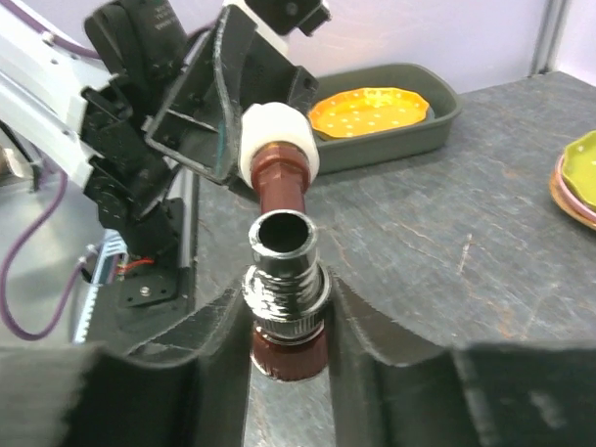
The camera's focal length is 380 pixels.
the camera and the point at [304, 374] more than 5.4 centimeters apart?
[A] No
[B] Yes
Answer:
[B]
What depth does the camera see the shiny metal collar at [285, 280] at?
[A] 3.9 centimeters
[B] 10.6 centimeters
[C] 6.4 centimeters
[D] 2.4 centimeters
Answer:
[B]
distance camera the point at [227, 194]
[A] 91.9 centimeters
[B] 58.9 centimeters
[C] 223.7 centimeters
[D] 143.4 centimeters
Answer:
[B]
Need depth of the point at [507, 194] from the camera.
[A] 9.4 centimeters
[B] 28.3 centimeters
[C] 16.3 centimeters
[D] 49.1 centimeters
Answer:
[D]
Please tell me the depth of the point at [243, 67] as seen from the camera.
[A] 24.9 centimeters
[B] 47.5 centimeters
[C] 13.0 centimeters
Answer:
[A]
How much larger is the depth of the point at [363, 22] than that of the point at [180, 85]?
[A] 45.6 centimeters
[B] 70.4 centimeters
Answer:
[A]
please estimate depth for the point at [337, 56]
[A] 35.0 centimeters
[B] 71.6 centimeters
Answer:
[B]
